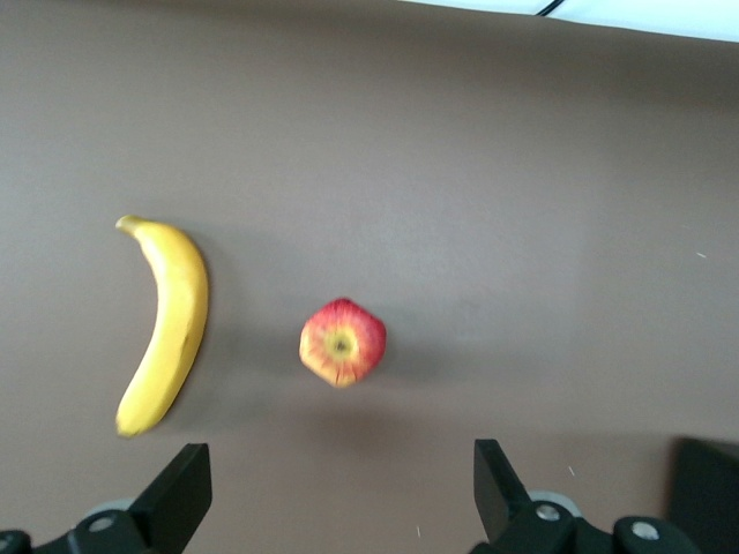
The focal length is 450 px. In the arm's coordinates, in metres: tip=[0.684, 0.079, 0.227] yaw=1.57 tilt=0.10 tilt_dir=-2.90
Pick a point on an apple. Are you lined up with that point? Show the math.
Apple: at (342, 337)
Going straight down, the gripper lands at: (366, 364)
Error right in the picture ≈ -0.018 m
Error up in the picture ≈ 0.021 m
Picture right, in the arm's axes = (cos(yaw), sin(yaw)) = (cos(1.57), sin(1.57)) = (0.001, 1.000)
Picture up, in the arm's axes = (-sin(yaw), cos(yaw)) = (-1.000, 0.001)
Move = error right × picture right + error up × picture up = -0.018 × (0.001, 1.000) + 0.021 × (-1.000, 0.001) = (-0.021, -0.018) m
Target = tip + move = (0.684, 0.079) + (-0.021, -0.018) = (0.663, 0.061) m
Distance to move = √((-0.021)² + (-0.018)²) = 0.028 m
Lined up (within 0.02 m)? 0.028 ≥ 0.02, so no
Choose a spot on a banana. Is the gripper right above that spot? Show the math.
Banana: at (170, 253)
Going straight down, the gripper lands at: (366, 364)
Error right in the picture ≈ -0.166 m
Error up in the picture ≈ 0.092 m
Picture right, in the arm's axes = (cos(yaw), sin(yaw)) = (cos(1.57), sin(1.57)) = (0.001, 1.000)
Picture up, in the arm's axes = (-sin(yaw), cos(yaw)) = (-1.000, 0.001)
Move = error right × picture right + error up × picture up = -0.166 × (0.001, 1.000) + 0.092 × (-1.000, 0.001) = (-0.092, -0.166) m
Target = tip + move = (0.684, 0.079) + (-0.092, -0.166) = (0.592, -0.087) m
Distance to move = √((-0.092)² + (-0.166)²) = 0.190 m
Lined up (within 0.02 m)? 0.190 ≥ 0.02, so no
